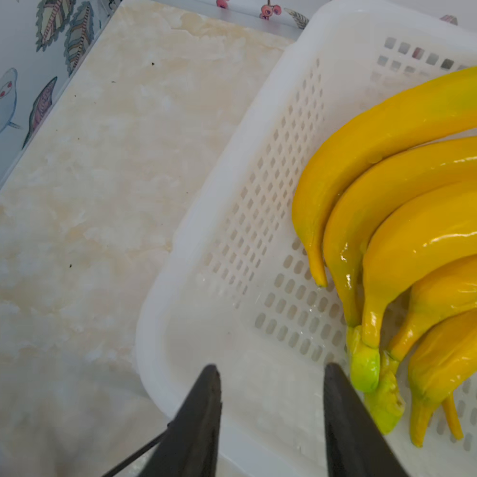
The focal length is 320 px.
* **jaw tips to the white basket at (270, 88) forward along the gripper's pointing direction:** 14.2 cm
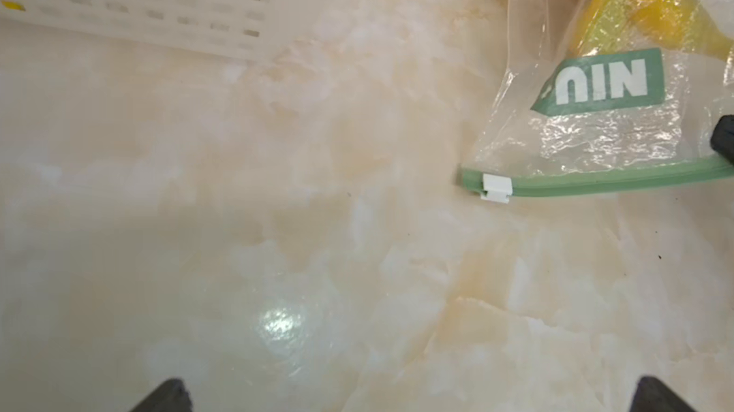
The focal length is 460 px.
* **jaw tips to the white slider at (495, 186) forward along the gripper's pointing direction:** 12.6 cm
